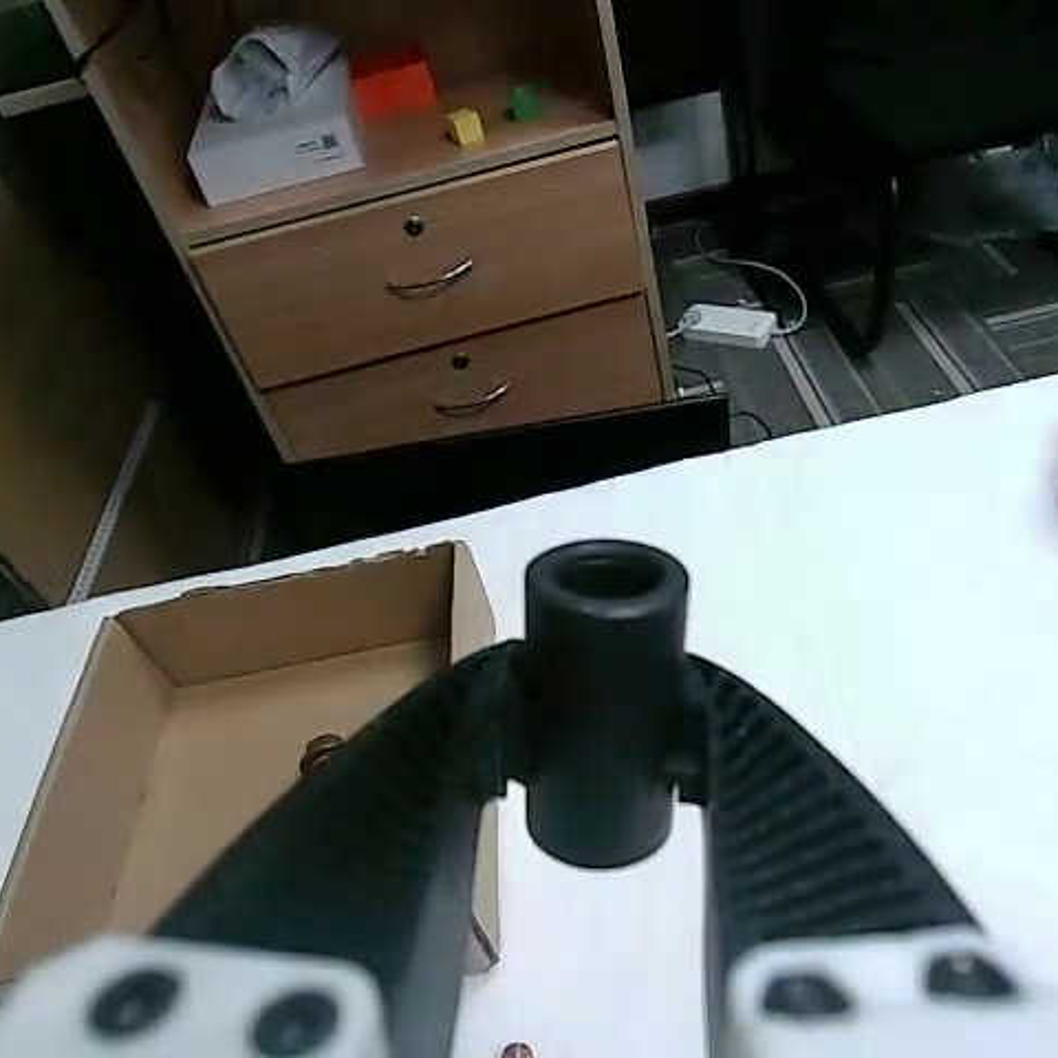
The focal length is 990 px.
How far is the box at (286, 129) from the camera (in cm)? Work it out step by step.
Real size ≈ 18.7 cm
Edge pixels: (188, 154), (353, 112)
Apparent size = √((353 - 188)² + (154 - 112)²) = 170 px
Distance = focal length × real size / apparent size = 990 × 18.7 / 170 = 108.9 cm
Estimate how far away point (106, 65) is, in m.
1.02
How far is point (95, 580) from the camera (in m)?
1.27
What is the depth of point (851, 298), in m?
1.85
